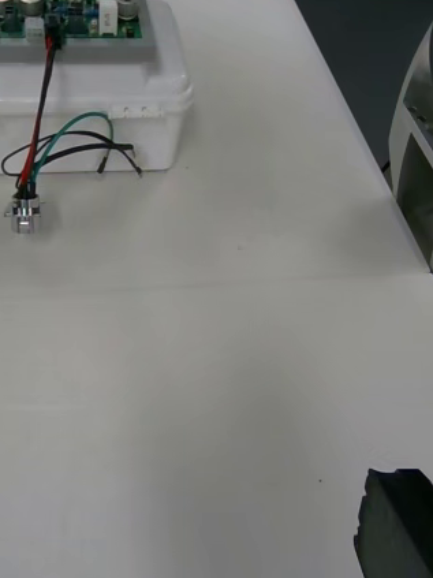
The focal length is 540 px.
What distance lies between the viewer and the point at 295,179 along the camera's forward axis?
581 mm

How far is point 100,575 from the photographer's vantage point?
1.151ft

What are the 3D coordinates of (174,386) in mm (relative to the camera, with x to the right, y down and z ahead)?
(-34, 76, 430)

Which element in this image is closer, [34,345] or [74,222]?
[34,345]

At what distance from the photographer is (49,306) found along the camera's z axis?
1.461 ft

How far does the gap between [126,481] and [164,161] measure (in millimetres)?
299

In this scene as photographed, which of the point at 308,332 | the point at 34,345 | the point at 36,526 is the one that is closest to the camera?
the point at 36,526

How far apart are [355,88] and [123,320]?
1.629 m

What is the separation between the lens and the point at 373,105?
177.7 centimetres

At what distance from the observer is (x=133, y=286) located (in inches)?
18.56

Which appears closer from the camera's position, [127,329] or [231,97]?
[127,329]

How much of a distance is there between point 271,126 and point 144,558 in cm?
46.6

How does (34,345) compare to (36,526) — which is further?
(34,345)

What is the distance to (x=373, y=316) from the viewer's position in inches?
19.74

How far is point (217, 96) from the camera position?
2.096ft

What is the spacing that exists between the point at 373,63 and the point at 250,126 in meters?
1.523

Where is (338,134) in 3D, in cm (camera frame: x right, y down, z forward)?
(14.3, -18.4, 63.6)

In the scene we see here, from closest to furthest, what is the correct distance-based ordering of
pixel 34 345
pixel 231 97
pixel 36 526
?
pixel 36 526 → pixel 34 345 → pixel 231 97

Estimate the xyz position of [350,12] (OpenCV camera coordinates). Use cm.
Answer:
(52.6, -108.7, 207.2)

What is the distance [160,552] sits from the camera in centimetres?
36.5

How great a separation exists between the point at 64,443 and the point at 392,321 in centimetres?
30.3

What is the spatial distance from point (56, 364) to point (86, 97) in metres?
0.221

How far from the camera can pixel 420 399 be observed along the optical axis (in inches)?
18.29
